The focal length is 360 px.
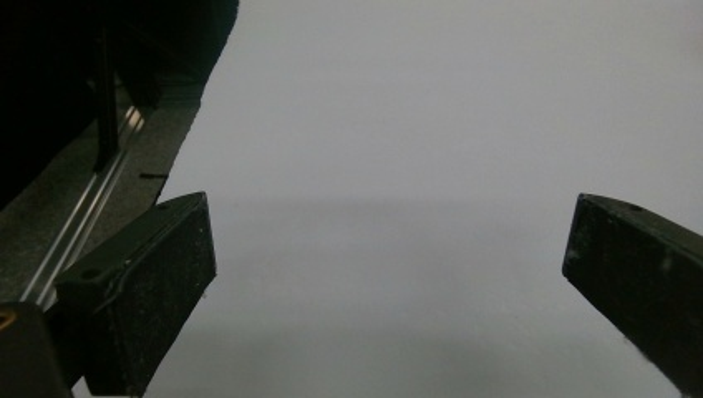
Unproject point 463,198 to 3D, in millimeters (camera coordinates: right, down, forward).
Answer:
(58, -1, 186)

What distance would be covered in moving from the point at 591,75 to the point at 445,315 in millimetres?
218

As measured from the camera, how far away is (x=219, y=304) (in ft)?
0.502

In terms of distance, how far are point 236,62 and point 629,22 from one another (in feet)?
1.081

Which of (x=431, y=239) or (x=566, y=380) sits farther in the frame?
(x=431, y=239)

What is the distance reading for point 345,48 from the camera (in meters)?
0.286

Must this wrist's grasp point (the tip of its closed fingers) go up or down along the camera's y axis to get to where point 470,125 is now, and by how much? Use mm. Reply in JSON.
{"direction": "up", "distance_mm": 48}

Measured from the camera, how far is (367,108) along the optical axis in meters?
0.235

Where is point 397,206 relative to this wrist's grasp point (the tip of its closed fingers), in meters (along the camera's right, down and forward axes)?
(0.013, 0.002, 0.073)

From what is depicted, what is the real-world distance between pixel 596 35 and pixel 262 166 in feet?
0.946

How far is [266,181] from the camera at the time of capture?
19.7 centimetres

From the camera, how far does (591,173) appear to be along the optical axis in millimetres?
195

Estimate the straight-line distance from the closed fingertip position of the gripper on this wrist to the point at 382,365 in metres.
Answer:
0.066

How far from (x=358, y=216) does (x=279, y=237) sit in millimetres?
40

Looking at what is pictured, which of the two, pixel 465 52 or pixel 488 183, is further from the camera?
pixel 465 52

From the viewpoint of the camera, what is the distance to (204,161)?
20.6 cm

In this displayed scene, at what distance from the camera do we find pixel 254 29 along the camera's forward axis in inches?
12.30

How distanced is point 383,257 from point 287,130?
0.105 metres

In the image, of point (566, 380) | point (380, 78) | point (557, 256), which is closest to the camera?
point (566, 380)

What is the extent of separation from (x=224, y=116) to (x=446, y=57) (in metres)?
0.170

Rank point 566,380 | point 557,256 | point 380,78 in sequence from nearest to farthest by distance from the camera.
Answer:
point 566,380 < point 557,256 < point 380,78

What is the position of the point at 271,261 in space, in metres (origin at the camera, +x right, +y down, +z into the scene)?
(-0.037, 0.028, 0.166)

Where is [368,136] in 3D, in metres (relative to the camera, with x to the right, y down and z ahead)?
(0.010, -0.038, 0.218)

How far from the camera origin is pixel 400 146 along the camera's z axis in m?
0.211

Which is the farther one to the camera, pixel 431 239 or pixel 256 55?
pixel 256 55

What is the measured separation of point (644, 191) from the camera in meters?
0.186

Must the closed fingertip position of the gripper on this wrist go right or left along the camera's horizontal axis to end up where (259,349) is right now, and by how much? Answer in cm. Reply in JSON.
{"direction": "left", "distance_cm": 4.6}
